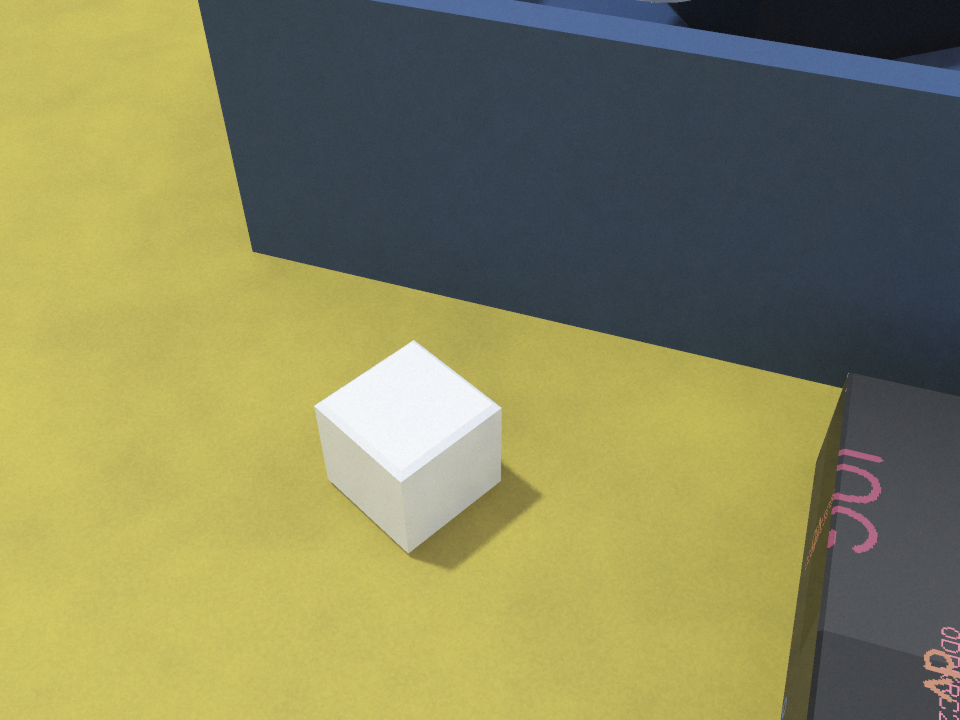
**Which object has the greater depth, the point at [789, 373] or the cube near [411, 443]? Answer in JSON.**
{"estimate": "point at [789, 373]"}

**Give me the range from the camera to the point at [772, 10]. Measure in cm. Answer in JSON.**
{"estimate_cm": 29.5}

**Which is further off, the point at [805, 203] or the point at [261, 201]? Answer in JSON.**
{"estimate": "point at [261, 201]"}

